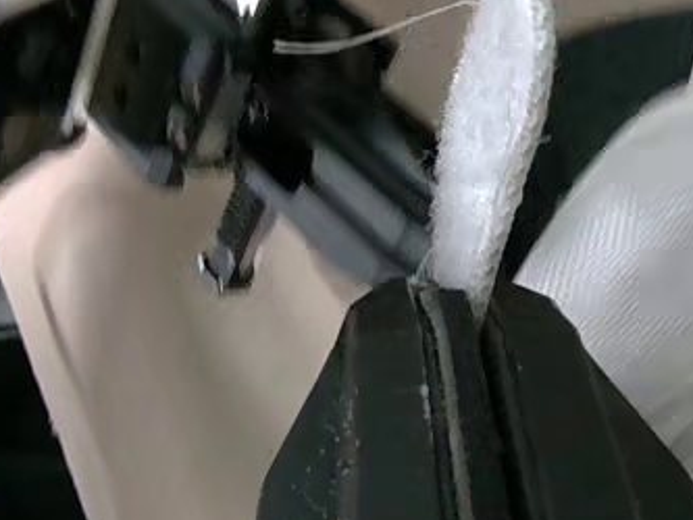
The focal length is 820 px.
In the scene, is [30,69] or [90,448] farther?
[90,448]

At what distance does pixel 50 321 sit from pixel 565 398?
31.9cm

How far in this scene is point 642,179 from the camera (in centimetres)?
10.7

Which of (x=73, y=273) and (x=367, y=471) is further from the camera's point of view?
(x=73, y=273)

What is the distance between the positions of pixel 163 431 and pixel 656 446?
228 mm

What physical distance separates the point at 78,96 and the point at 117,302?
6.01 inches

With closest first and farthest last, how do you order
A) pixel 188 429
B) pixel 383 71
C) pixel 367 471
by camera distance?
pixel 367 471 < pixel 383 71 < pixel 188 429

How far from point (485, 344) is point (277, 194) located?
0.096 metres

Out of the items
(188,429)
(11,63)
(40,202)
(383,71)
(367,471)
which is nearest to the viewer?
(367,471)

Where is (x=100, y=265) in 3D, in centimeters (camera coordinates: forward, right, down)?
(32.1, -9.6, 0.2)

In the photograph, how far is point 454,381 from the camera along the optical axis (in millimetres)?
70

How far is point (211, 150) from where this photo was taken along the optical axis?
0.166 m

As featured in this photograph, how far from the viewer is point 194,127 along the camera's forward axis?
15.9 centimetres

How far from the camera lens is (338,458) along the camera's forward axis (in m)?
0.064

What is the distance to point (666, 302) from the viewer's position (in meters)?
0.100

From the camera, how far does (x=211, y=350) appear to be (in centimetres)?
25.8

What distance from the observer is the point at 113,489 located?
0.297 metres

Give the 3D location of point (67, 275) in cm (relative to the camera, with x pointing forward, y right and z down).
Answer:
(34.3, -11.6, 0.6)

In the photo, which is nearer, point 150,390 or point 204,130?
point 204,130

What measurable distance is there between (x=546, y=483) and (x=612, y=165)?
62 millimetres

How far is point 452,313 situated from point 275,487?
0.97 inches

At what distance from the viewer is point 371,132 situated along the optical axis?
15.7 centimetres

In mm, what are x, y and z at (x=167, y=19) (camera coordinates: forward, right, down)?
(154, -34, -46)
